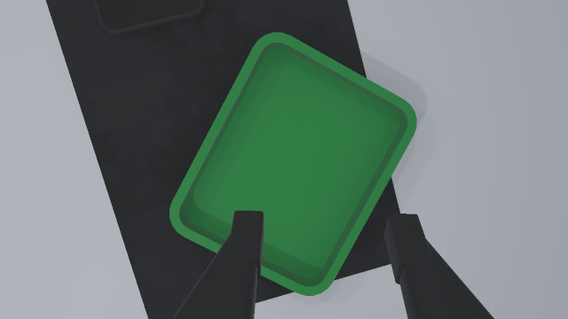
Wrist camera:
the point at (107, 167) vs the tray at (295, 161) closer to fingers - The tray.
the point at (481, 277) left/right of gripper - Right.
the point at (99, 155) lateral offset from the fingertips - Left by 15.4cm.
